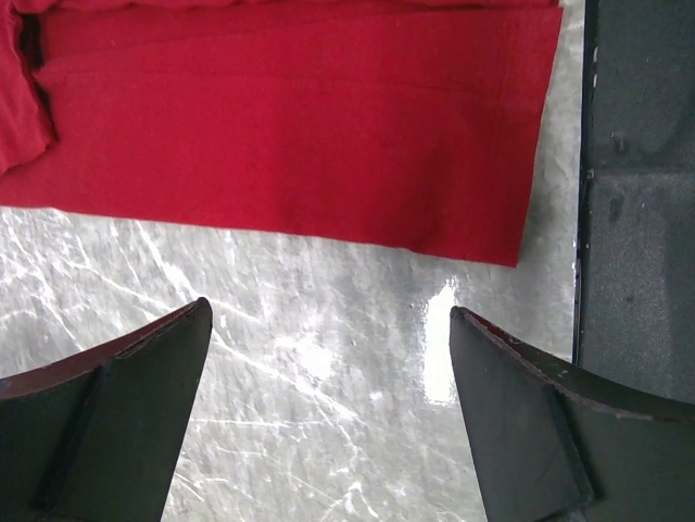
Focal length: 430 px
Comparing how far point (200, 191) and point (130, 400) are from the camera, the nearer is point (130, 400).
Comparing how far point (534, 158) and point (212, 119) are from the camera, the nearer is point (534, 158).
Comparing how far point (424, 187) and point (519, 342) are from the camera, the nearer is point (519, 342).
Going straight from point (427, 492) to point (424, 187) covers 17.7 cm.
